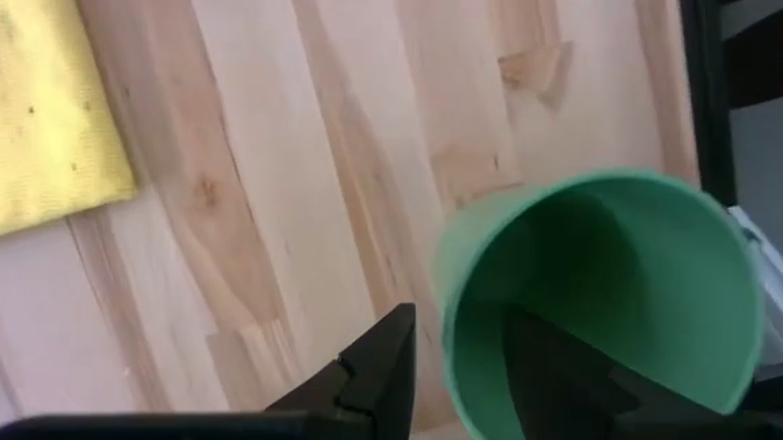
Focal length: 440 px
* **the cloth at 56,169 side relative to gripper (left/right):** left
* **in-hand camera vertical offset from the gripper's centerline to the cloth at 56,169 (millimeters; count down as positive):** -22
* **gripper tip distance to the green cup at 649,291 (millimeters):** 85
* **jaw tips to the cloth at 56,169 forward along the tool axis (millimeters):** 93
